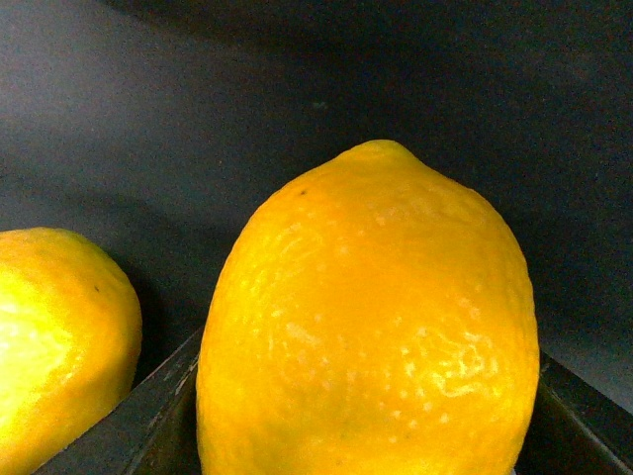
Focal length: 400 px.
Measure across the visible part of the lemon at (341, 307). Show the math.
Physical size ≈ 5.9 cm
Edges: (210, 307), (533, 307)
Size in the image = 533 - 210 = 323 px
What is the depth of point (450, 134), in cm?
12.5
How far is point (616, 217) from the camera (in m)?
0.121
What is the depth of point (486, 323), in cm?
6.1
